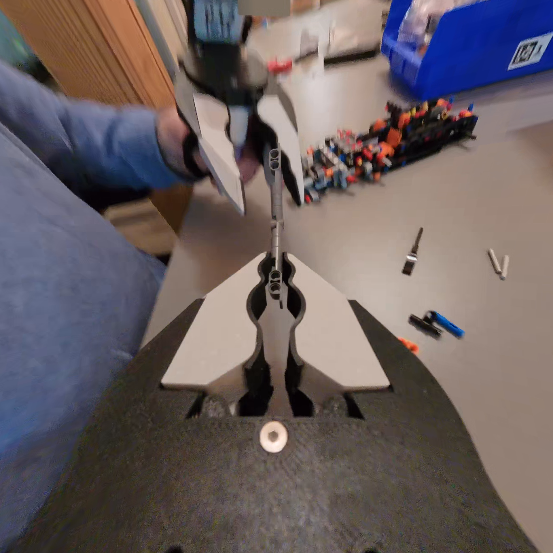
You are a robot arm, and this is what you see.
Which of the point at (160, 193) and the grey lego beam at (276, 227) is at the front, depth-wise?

The grey lego beam at (276, 227)

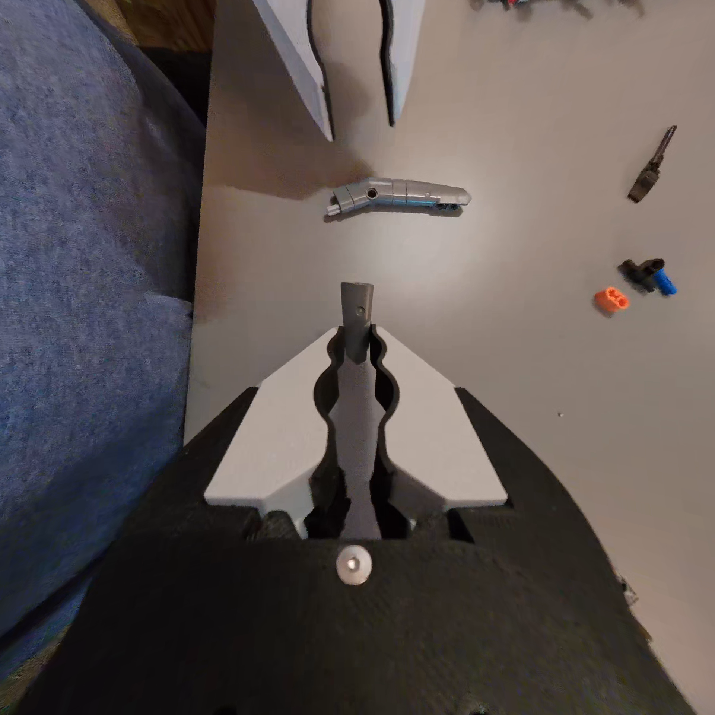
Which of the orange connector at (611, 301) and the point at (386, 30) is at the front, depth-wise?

The point at (386, 30)

